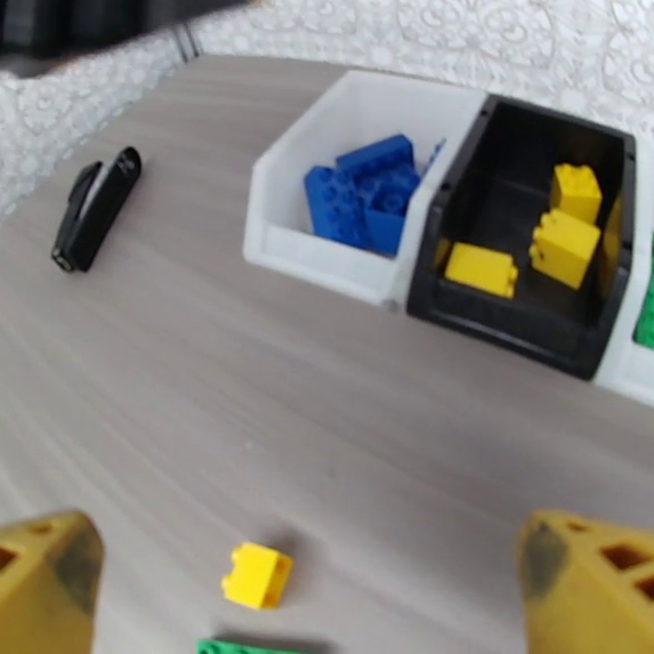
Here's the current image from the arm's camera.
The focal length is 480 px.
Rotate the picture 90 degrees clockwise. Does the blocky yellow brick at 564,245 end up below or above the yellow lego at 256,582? below
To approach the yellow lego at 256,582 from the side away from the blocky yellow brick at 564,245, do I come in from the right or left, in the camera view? left
